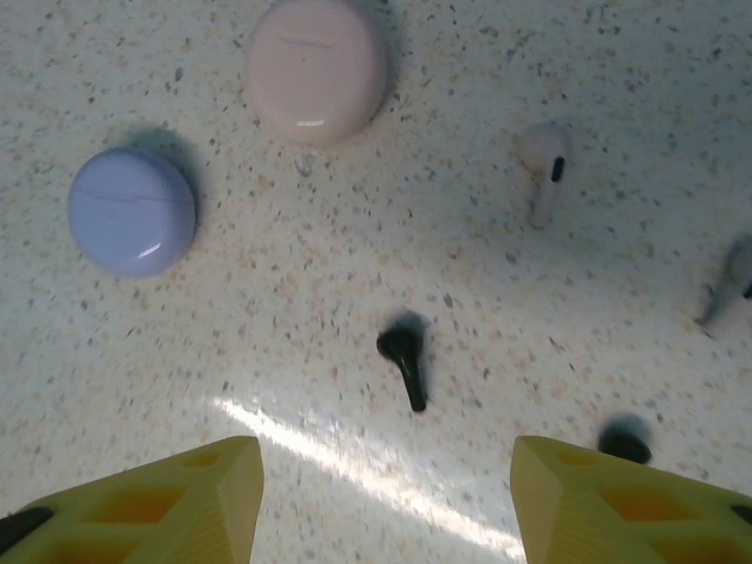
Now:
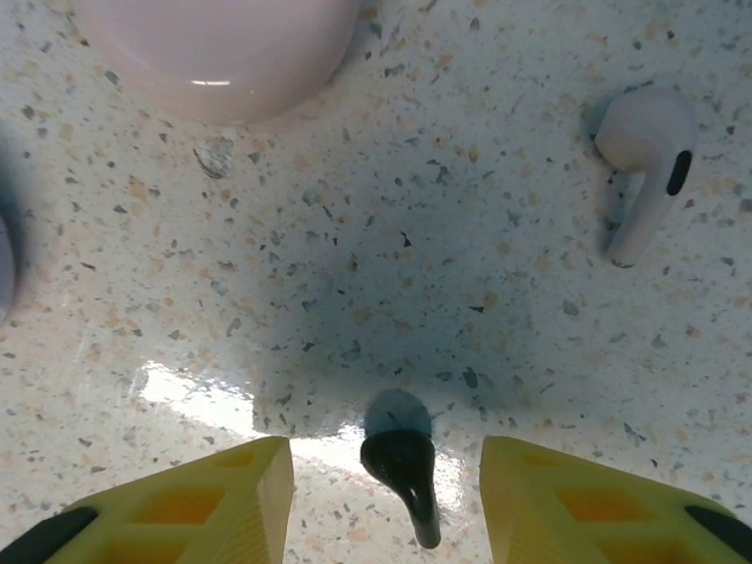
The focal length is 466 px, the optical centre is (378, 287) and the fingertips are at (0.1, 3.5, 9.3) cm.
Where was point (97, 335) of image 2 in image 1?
[230, 266]
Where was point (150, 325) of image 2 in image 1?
[261, 261]
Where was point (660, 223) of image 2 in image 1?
[561, 203]
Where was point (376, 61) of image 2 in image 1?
[396, 112]
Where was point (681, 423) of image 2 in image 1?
[588, 337]
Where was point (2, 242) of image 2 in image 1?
[192, 209]
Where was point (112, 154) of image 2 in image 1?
[251, 163]
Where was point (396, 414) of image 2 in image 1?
[400, 321]
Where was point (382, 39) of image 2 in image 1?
[400, 101]
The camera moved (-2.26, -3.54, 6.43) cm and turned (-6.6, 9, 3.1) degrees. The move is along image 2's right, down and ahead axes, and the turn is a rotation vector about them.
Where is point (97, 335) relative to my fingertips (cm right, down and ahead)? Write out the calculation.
In image 1: (230, 266)
Lens distortion: small
Corrected for the turn = (230, 266) rotated by (6.6, -9, -3.1) degrees = (140, 219)
Parallax in y = 219 − 335 = -116 px
Pixels from centre = 219 − 287 = -68 px
Depth = (focal length × move down − pixels from centre × move ahead) / parallax = (466 × (-3.54) − (-68) × 6.43) / (-116) = (-1649.64 − (-437.24)) / (-116) = -1212.4 / (-116) = 10.5 cm
Right of the camera = (x − centre x) × depth / focal length = (97 − 378) × 10.5 / 466 = -6.3 cm
Down from the camera = (y − centre y) × depth / focal length = (335 − 287) × 10.5 / 466 = 1.1 cm
Offset = (right, down, depth) − fingertips = (-6.3, 1.1, 10.5) − (0.1, 3.5, 9.3) = (-6.4, -2.4, 1.2) cm
Would closing now pinch that exact spot? no
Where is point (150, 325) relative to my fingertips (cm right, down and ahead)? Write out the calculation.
In image 1: (261, 261)
Lens distortion: small
Corrected for the turn = (261, 261) rotated by (6.6, -9, -3.1) degrees = (174, 212)
Parallax in y = 212 − 325 = -113 px
Pixels from centre = 212 − 287 = -75 px
Depth = (focal length × move down − pixels from centre × move ahead) / parallax = (466 × (-3.54) − (-75) × 6.43) / (-113) = (-1649.64 − (-482.25)) / (-113) = -1167.39 / (-113) = 10.3 cm
Right of the camera = (x − centre x) × depth / focal length = (150 − 378) × 10.3 / 466 = -5.0 cm
Down from the camera = (y − centre y) × depth / focal length = (325 − 287) × 10.3 / 466 = 0.8 cm
Offset = (right, down, depth) − fingertips = (-5.0, 0.8, 10.3) − (0.1, 3.5, 9.3) = (-5.1, -2.7, 1.0) cm
Would closing now pinch that exact spot? no
